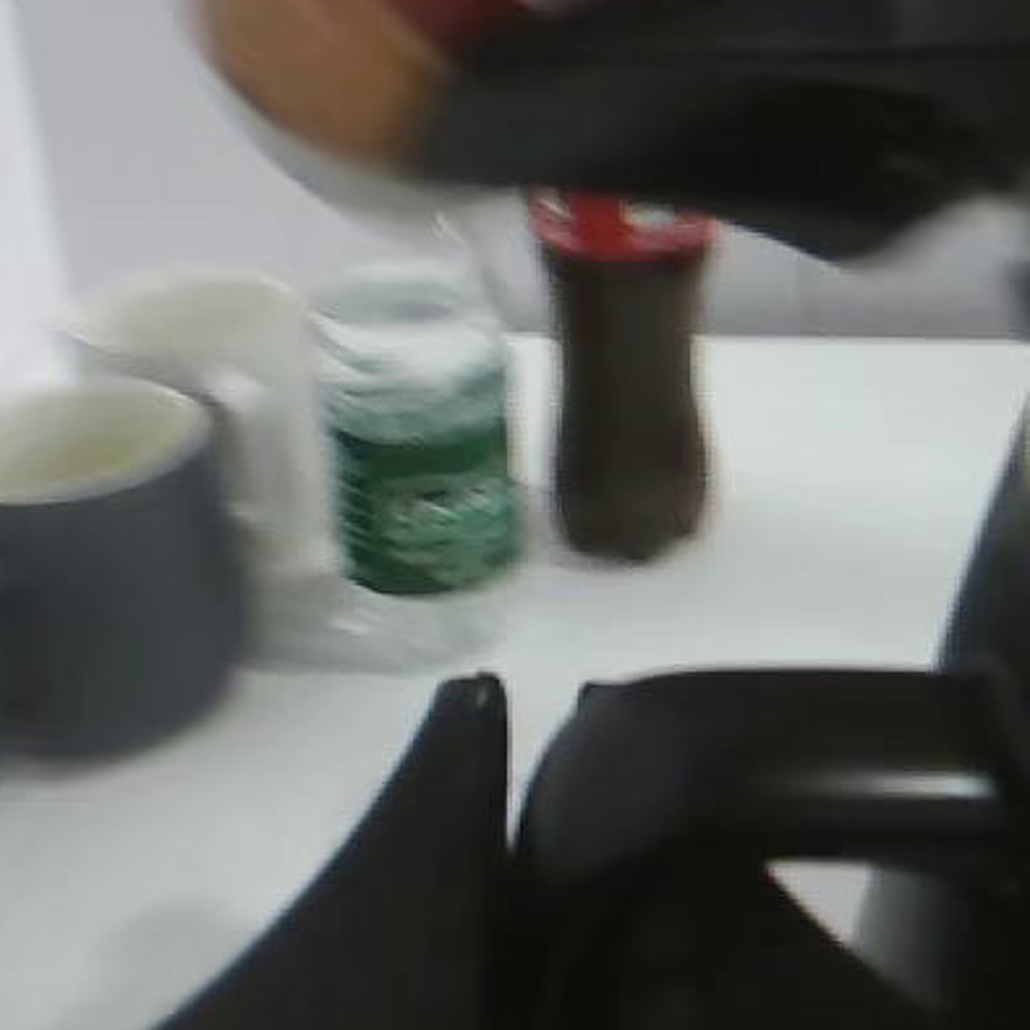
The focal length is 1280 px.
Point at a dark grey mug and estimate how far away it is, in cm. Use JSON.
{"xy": [79, 628], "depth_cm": 33.9}
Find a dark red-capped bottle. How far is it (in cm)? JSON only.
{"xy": [620, 260], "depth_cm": 40.0}
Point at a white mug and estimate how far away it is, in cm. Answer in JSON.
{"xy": [207, 333], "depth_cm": 45.5}
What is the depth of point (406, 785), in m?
0.095
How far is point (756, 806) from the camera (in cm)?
7.4
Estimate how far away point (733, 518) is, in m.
0.474
